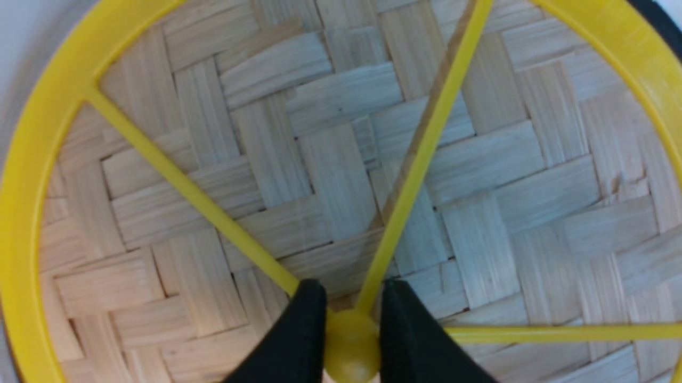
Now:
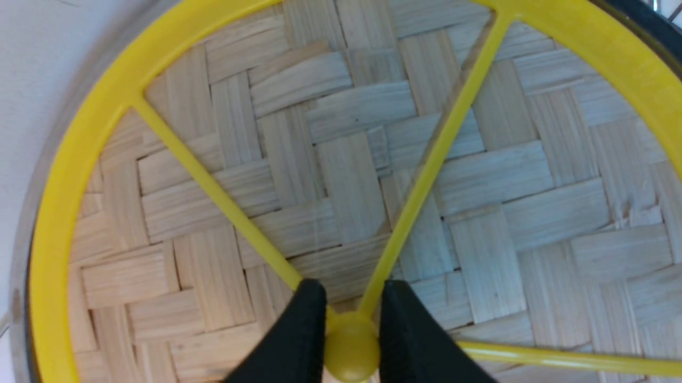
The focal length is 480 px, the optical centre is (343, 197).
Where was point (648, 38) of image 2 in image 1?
moved
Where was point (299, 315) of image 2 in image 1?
on the gripper
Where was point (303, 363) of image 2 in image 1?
on the gripper
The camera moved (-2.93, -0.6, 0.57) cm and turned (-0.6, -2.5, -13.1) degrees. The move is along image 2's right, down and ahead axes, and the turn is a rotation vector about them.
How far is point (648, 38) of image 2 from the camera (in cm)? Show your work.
Same point in image 1: it moved, so can't triangulate
Estimated depth: about 11.5 cm
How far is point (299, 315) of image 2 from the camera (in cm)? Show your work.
Same point in image 1: it moves with the camera, so can't triangulate
Estimated depth: about 9.6 cm
